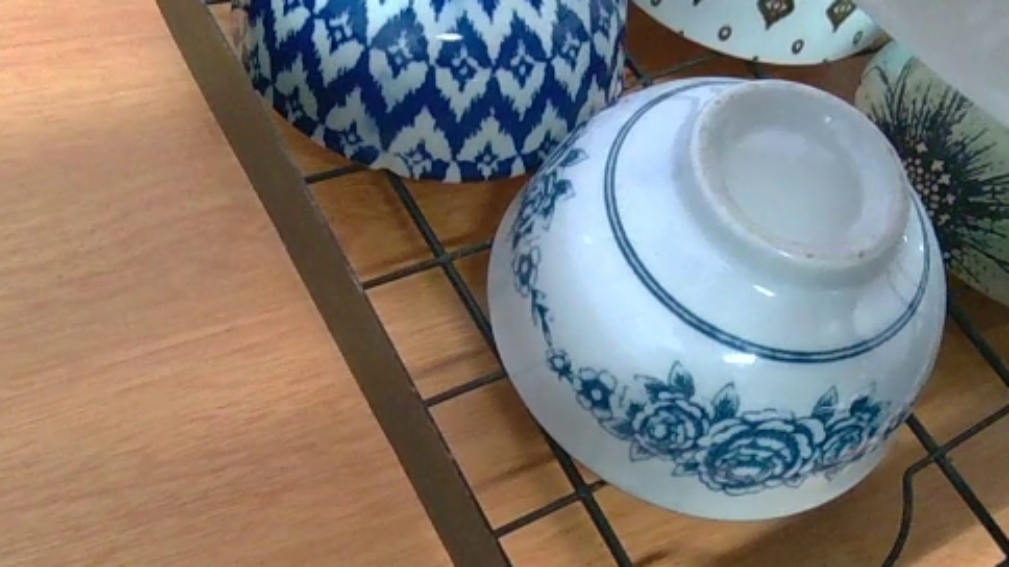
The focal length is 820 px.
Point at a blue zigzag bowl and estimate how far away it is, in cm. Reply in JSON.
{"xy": [436, 17], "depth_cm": 19.2}
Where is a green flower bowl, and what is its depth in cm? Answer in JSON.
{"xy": [991, 184], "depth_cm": 22.0}
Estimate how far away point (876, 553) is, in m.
0.23
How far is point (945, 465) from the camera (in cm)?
21.5
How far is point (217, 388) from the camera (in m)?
0.21
